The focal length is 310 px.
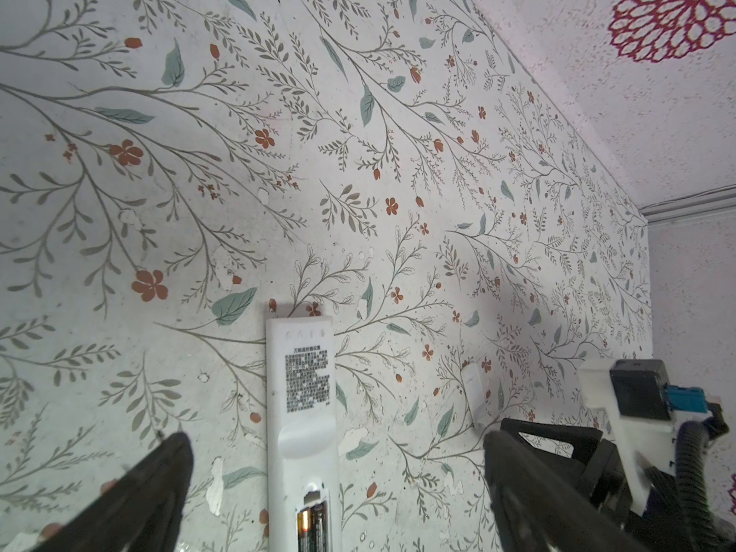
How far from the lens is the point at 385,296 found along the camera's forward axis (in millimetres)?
280

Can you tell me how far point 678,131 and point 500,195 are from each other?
0.461m

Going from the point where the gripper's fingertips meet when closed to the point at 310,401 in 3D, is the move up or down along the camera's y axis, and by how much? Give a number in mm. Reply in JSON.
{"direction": "down", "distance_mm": 30}

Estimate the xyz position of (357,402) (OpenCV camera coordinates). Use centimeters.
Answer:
(-1.0, 9.6, 25.2)

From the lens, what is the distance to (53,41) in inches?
6.16

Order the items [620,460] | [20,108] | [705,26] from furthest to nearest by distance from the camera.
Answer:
[705,26], [620,460], [20,108]

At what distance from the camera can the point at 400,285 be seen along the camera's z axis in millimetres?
293

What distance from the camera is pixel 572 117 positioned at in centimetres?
58.8

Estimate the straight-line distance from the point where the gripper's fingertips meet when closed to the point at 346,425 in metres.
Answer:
0.162

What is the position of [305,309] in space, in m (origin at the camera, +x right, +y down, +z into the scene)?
(-0.049, 0.024, 0.232)

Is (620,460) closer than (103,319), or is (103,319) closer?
(103,319)

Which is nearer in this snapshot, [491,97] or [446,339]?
[446,339]

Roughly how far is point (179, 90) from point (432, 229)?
0.794 feet

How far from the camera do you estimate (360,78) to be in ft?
0.954

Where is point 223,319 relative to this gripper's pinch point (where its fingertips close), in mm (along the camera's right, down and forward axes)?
(-87, -23, 103)

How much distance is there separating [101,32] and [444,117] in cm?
31.2

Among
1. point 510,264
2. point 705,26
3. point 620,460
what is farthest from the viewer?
point 705,26

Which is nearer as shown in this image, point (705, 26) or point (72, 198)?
point (72, 198)

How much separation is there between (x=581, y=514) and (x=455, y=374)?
0.863ft

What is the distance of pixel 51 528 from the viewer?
139 mm

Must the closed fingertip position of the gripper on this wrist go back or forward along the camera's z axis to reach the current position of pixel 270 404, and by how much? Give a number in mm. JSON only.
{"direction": "forward", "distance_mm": 104}

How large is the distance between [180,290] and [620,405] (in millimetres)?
303

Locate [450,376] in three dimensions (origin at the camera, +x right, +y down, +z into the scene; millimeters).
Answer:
(81, 95, 320)

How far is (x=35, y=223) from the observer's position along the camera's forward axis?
145 mm

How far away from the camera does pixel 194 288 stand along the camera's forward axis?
0.617 feet

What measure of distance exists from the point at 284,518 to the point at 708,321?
0.877 m

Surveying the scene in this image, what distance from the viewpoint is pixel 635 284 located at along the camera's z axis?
67.3 centimetres
